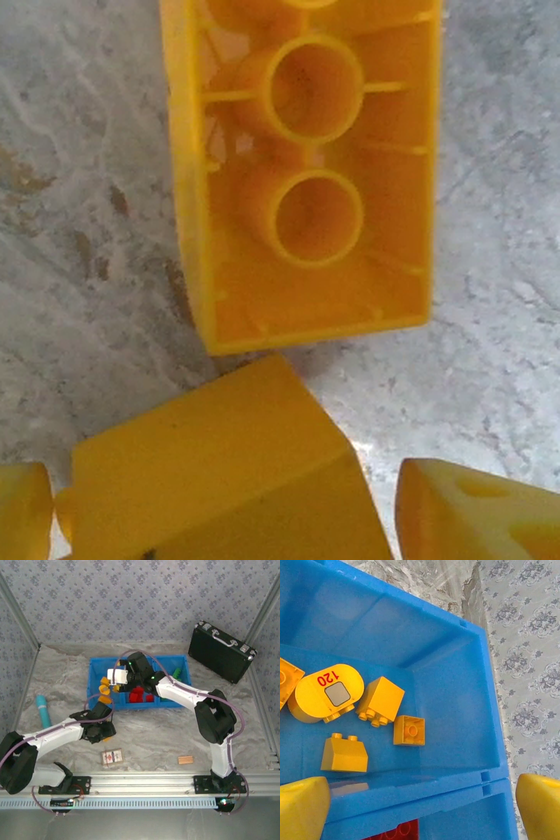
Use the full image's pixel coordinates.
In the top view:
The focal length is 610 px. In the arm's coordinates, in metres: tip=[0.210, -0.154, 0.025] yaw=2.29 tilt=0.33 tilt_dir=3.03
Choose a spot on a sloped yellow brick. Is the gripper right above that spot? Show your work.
Sloped yellow brick: at (205, 482)
Spot straight below the gripper: (221, 494)
Gap right in the picture ~ -0.005 m
Gap up in the picture ~ 0.010 m
Picture right, in the arm's axes = (cos(yaw), sin(yaw)) = (cos(2.29), sin(2.29)) = (-0.659, 0.752)
Picture up, in the arm's axes = (-sin(yaw), cos(yaw)) = (-0.752, -0.659)
Move = gap right * picture right + gap up * picture up = -0.005 * (-0.659, 0.752) + 0.010 * (-0.752, -0.659) = (-0.004, -0.010) m
Target = tip + move = (0.210, -0.154) + (-0.004, -0.010) = (0.206, -0.164) m
Length of the move = sqrt((-0.004)**2 + (-0.010)**2) = 0.011 m
Lined up (within 0.02 m)? 0.011 < 0.02, so yes
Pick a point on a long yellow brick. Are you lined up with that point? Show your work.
Long yellow brick: at (307, 127)
Spot straight below the gripper: (221, 494)
Gap right in the picture ~ 0.010 m
Gap up in the picture ~ 0.055 m
Picture right, in the arm's axes = (cos(yaw), sin(yaw)) = (cos(2.29), sin(2.29)) = (-0.659, 0.752)
Picture up, in the arm's axes = (-sin(yaw), cos(yaw)) = (-0.752, -0.659)
Move = gap right * picture right + gap up * picture up = 0.010 * (-0.659, 0.752) + 0.055 * (-0.752, -0.659) = (-0.048, -0.029) m
Target = tip + move = (0.210, -0.154) + (-0.048, -0.029) = (0.162, -0.183) m
Length of the move = sqrt((-0.048)**2 + (-0.029)**2) = 0.056 m
Lined up (within 0.02 m)? 0.056 >= 0.02, so no
